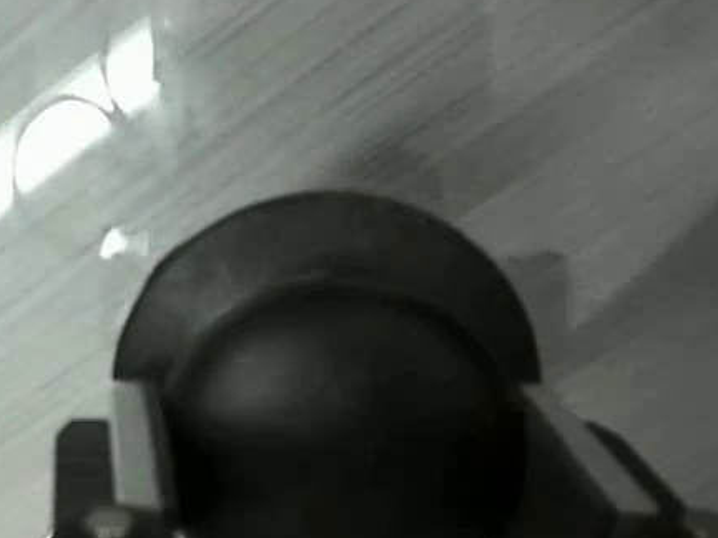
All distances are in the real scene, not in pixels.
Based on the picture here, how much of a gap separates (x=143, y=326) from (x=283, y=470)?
3.1 centimetres

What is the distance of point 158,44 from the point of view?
226mm

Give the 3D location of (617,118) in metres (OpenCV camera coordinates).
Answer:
(0.046, -0.028, 0.244)

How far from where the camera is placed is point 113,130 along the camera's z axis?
23.1cm

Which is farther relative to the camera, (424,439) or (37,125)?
(37,125)

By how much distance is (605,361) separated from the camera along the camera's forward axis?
0.264m

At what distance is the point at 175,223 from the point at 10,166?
0.112ft

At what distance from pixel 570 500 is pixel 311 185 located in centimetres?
10.6

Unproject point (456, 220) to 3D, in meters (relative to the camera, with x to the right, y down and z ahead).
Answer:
(0.018, -0.009, 0.248)

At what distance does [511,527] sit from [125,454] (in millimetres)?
54

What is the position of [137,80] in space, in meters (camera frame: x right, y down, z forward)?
(-0.042, -0.036, 0.228)

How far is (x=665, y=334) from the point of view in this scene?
0.264 meters

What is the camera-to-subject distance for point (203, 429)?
15.6 centimetres

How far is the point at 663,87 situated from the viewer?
243 millimetres

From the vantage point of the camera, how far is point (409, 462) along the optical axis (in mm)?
156

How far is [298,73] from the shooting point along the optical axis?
9.14 inches

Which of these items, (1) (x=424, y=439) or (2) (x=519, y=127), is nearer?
(1) (x=424, y=439)

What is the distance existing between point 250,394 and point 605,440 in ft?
0.152

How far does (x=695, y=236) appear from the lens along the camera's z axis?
256mm

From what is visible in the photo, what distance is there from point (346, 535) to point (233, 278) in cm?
3.7
